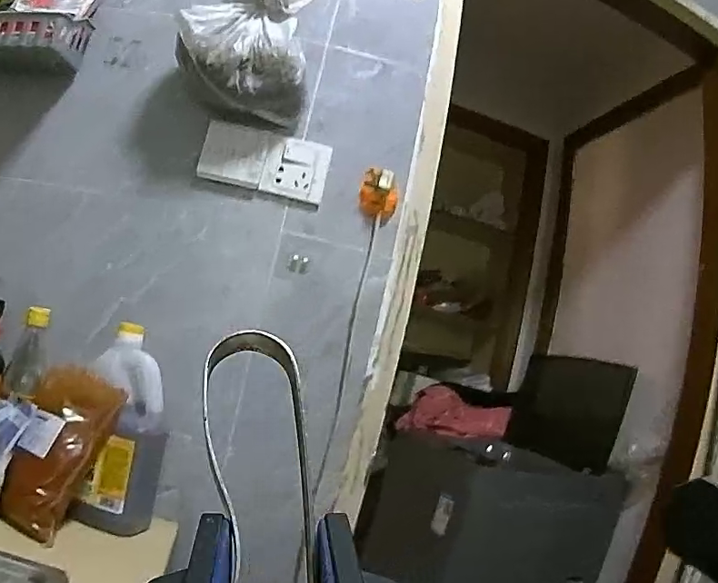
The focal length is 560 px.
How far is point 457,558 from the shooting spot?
1124 mm

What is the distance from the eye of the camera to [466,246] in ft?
7.324

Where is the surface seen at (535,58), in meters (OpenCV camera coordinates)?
(0.707, -0.921, 1.974)

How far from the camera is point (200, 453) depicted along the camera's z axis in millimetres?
694

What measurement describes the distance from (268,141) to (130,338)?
12.69 inches

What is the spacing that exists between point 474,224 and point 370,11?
1.474 metres

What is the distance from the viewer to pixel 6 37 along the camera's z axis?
1.887ft

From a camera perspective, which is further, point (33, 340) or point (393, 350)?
point (393, 350)

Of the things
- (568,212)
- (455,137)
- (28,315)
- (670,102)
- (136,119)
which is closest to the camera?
(28,315)

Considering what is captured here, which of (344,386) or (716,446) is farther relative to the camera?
(716,446)

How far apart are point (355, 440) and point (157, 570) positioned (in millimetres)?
328

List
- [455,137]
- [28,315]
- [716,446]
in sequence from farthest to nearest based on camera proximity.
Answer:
[455,137]
[716,446]
[28,315]

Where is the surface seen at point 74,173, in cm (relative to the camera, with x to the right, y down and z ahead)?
(-38.1, -17.6, 68.6)

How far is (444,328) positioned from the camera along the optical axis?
2.152 metres

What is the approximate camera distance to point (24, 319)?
65.3cm

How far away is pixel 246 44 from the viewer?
66.1 cm

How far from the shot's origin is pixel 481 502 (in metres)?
1.143

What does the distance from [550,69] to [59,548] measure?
2196 mm

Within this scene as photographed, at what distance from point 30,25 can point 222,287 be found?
450 millimetres

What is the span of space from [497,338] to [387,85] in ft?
4.963

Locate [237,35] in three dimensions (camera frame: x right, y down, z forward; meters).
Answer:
(-0.142, -0.338, 0.660)

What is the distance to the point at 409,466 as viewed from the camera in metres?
1.467
